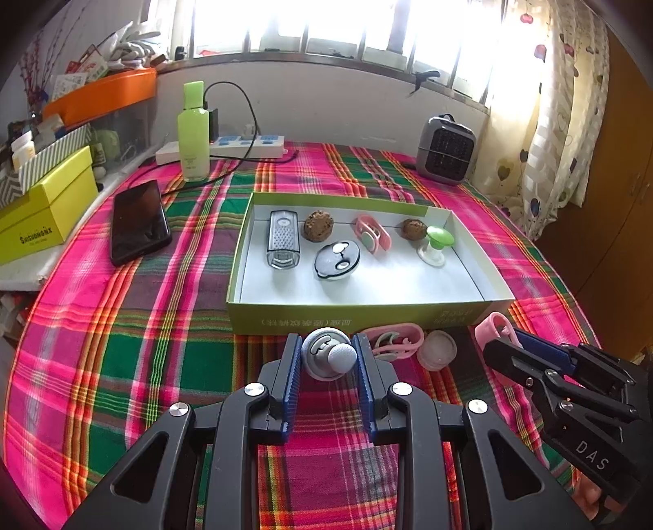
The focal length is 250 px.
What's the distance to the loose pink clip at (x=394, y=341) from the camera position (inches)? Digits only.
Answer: 6.9
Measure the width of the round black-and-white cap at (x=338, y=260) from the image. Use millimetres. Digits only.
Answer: 41
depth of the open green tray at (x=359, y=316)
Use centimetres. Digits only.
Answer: 16.3
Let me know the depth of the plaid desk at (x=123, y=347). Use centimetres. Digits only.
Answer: 14.0
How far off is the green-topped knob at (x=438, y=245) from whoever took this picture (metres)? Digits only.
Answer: 0.240
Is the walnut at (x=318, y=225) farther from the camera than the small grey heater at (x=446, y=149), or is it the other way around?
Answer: small grey heater
